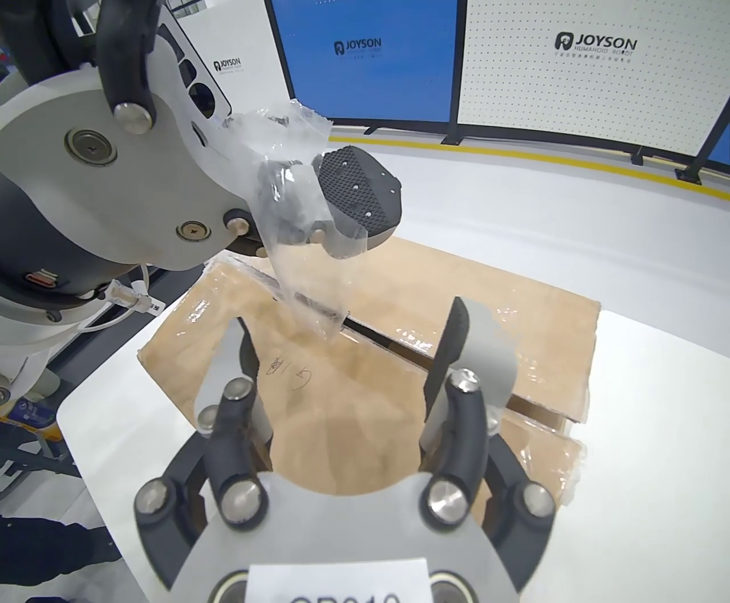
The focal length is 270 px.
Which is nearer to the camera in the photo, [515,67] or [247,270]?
[247,270]

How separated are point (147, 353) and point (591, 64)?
2417 mm

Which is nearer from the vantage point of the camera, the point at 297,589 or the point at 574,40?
the point at 297,589

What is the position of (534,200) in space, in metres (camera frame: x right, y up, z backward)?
(1.022, 0.579, -1.525)

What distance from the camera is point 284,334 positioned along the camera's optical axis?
8.78 inches

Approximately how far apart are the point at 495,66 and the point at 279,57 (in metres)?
1.714

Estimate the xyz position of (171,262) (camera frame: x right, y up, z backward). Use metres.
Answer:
(-0.076, 0.016, -0.114)

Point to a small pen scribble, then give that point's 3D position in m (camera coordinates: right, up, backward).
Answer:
(288, 373), at (-0.048, -0.052, -0.201)

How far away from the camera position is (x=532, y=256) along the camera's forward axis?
1263 mm

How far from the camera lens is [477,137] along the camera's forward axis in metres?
2.070

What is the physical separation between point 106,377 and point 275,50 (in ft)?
9.285

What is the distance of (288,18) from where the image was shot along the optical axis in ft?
6.445

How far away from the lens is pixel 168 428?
360 mm

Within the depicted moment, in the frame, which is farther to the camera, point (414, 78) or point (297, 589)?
point (414, 78)

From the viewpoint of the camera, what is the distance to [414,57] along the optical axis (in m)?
1.872

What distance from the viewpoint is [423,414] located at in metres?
0.171

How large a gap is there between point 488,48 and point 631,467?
2335 millimetres

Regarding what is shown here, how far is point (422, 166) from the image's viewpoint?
1936mm
